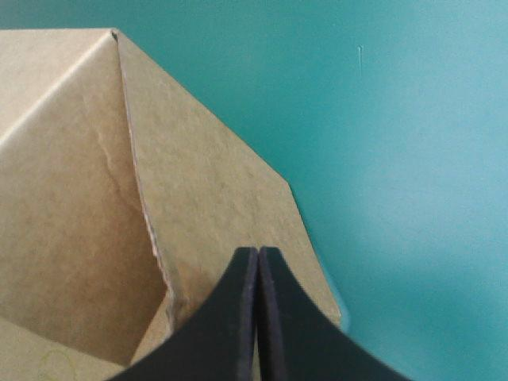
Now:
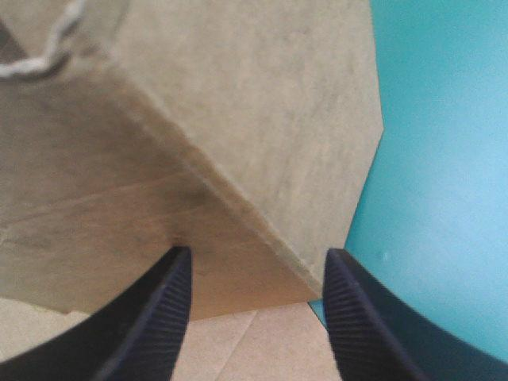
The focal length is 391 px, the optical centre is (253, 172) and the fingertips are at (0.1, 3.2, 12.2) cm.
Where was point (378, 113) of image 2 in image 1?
[278, 178]
